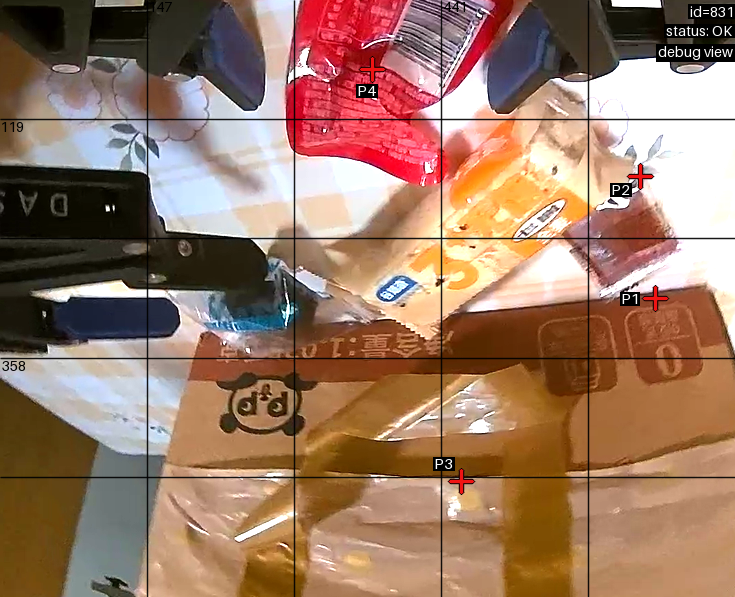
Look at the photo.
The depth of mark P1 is 23.2 centimetres.
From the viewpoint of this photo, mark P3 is 20.3 centimetres away.
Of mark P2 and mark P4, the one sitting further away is mark P2.
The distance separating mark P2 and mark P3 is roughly 14.3 centimetres.
